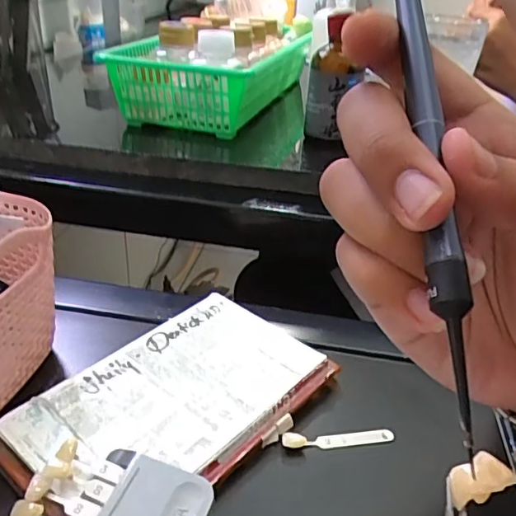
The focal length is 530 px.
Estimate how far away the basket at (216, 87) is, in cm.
50.3
